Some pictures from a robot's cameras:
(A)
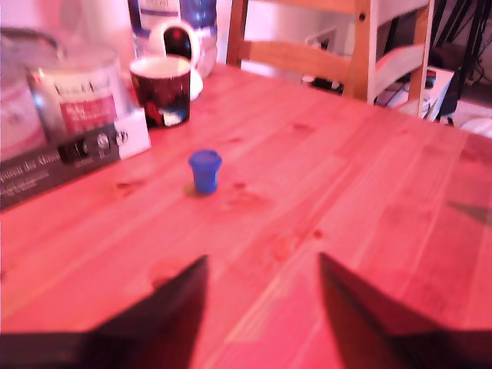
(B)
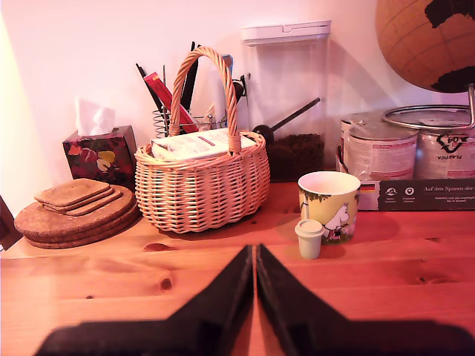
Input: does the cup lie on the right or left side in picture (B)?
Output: right
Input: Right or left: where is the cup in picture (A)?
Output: left
